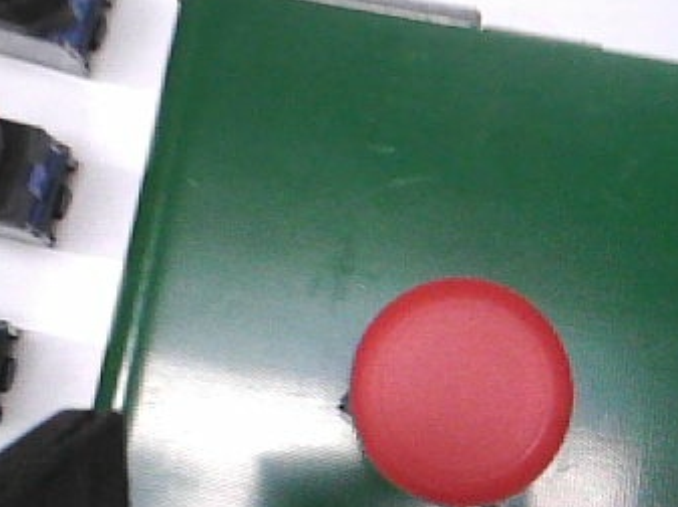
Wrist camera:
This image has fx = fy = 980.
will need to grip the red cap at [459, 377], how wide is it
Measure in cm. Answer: 3.9 cm
